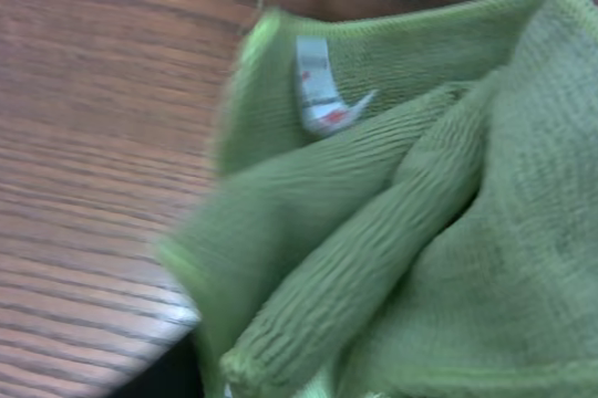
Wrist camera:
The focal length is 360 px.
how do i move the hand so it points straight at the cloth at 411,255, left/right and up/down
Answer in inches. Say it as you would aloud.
Right by one inch, up by one inch.
